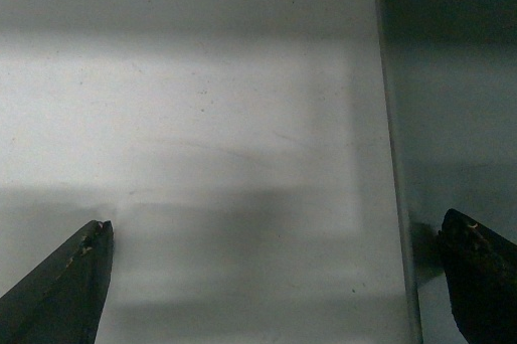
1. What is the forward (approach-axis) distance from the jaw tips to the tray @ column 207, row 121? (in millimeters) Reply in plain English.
In the pointing direction, the distance still to close between the jaws and the tray @ column 207, row 121 is 24 mm.
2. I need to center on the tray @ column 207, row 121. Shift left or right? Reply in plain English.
With respect to the fingers, the tray @ column 207, row 121 is located on the left.
